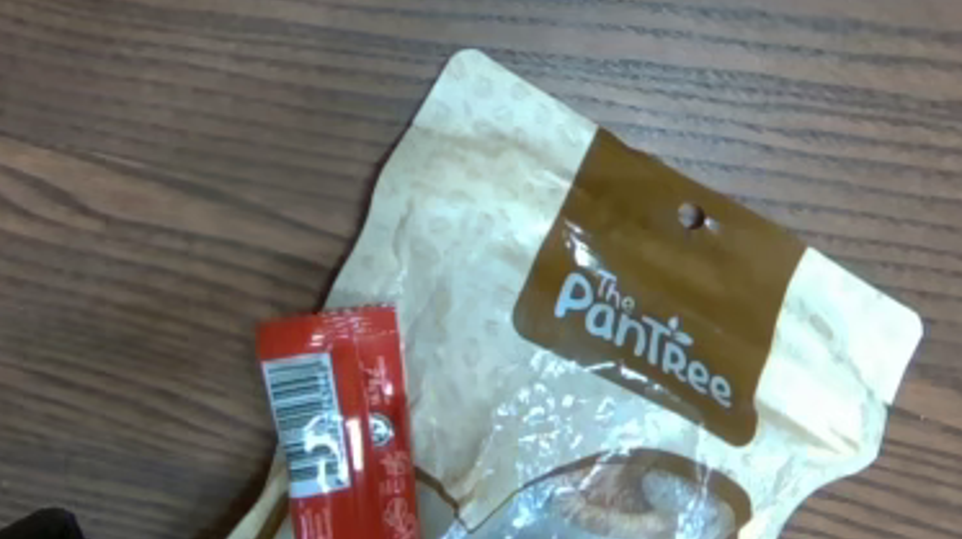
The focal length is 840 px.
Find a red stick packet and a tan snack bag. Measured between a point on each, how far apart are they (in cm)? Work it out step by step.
Red stick packet: pixel (331, 354), depth: about 19.9 cm
Tan snack bag: pixel (658, 359), depth: about 20.7 cm
Difference in the image plane: about 7.9 cm
Depth difference = 20.7 - 19.9 = 0.8 cm
Straight-line distance = sqrt(difference in the image plane^2 + depth difference^2) = sqrt(7.9^2 + 0.8^2) = 7.9 cm
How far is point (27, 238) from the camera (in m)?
0.210
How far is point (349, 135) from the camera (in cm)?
22.0
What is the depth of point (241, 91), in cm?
21.6
